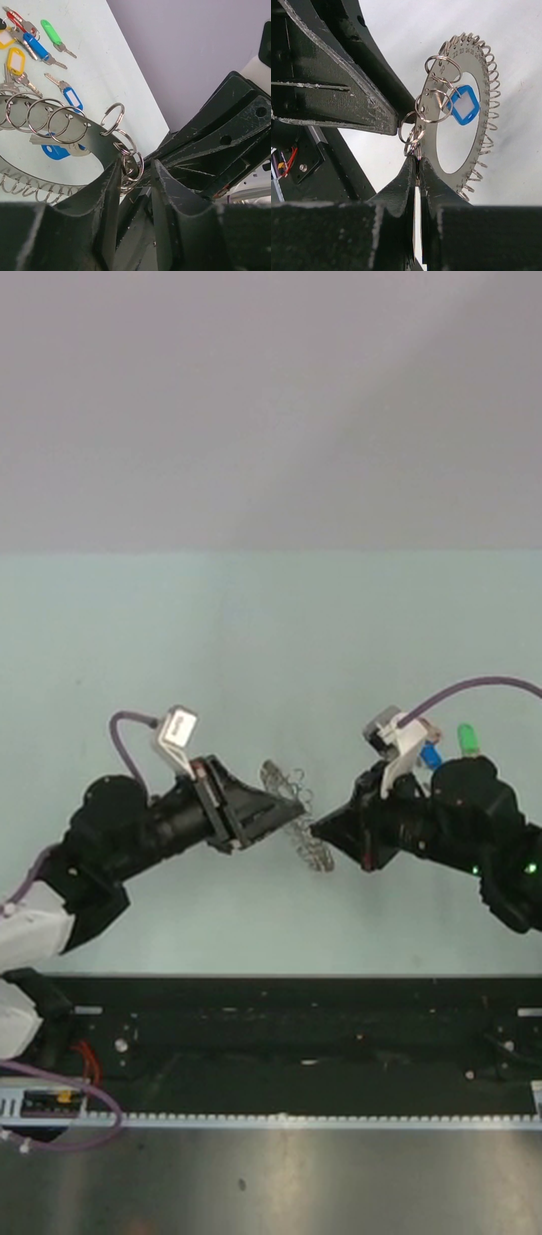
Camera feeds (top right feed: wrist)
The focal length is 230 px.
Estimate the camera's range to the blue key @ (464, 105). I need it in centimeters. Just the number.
17.2

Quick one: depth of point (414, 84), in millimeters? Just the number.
379

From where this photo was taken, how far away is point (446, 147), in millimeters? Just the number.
323

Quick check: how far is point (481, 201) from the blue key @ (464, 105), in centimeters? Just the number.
15.3

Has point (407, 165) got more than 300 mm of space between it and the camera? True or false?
False.

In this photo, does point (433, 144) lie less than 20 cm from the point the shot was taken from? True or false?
True.

